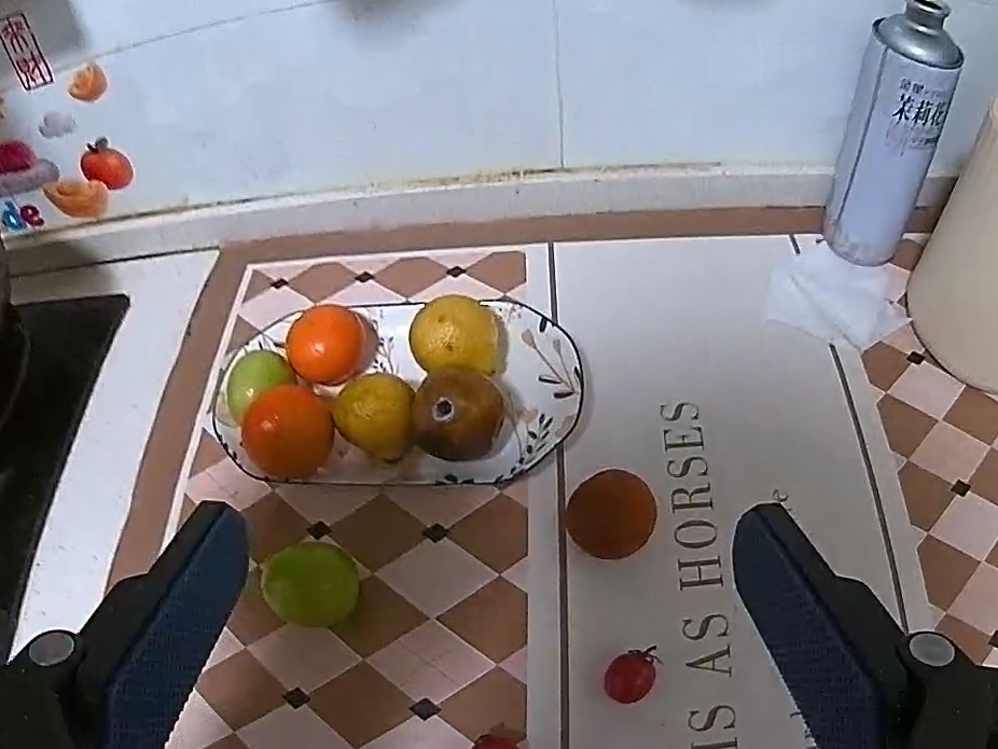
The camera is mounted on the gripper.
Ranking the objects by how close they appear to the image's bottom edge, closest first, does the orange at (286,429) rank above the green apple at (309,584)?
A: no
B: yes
A
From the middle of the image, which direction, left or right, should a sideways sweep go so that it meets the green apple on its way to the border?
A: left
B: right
A
